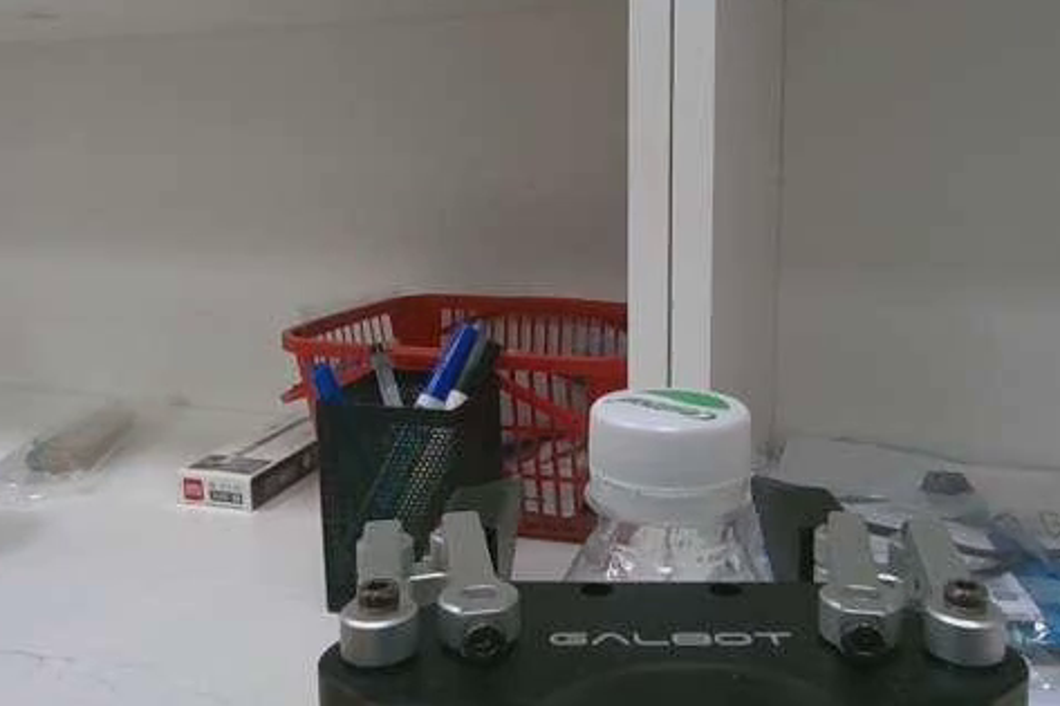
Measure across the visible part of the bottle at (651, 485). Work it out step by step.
Physical size ≈ 3.2 cm
Opposite edges: (588, 485), (749, 485)
Size in pixels = 749 - 588 = 161 px
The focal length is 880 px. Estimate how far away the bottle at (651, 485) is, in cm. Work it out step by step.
Distance = focal length × physical size / size in pixels = 880 × 3.2 / 161 = 17.5 cm
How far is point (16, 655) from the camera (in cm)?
40.2
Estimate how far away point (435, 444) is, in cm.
41.1
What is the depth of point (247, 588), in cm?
46.3
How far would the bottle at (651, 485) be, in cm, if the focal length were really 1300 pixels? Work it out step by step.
Distance = focal length × physical size / size in pixels = 1300 × 3.2 / 161 = 25.8 cm
